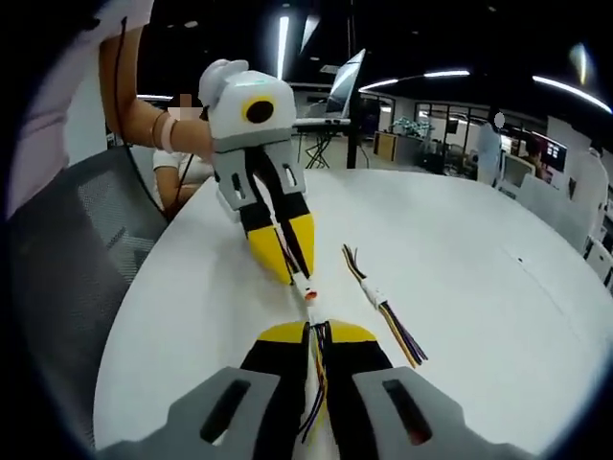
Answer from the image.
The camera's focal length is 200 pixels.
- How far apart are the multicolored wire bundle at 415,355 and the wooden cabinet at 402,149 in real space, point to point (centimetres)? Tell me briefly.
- Approximately 492.3 cm.
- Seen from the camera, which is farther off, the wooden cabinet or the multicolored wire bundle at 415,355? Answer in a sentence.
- The wooden cabinet is the farther one.
